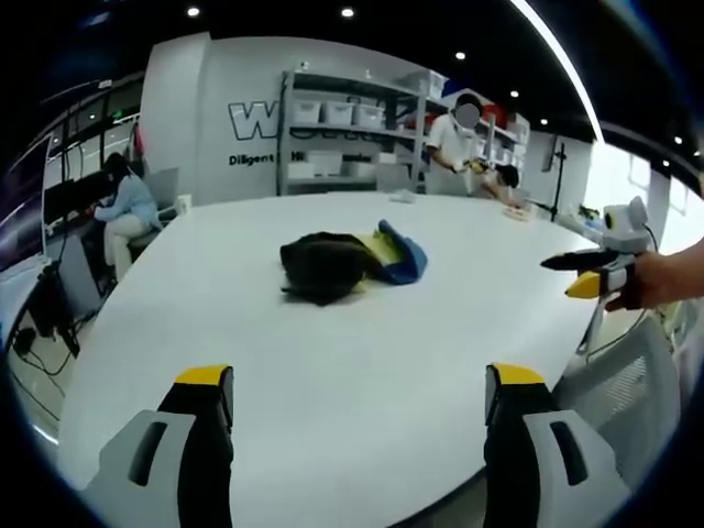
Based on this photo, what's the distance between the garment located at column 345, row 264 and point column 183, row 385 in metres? Approximately 0.294 m.
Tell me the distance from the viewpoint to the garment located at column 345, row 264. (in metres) Approximately 0.355 m.
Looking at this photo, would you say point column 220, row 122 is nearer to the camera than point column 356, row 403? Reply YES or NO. NO.
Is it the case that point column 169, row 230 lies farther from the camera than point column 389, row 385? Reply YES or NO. YES.
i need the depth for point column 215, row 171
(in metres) Approximately 2.095 m.
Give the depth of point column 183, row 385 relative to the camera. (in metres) Approximately 0.071 m.
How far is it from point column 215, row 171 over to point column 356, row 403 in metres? Approximately 2.716 m.
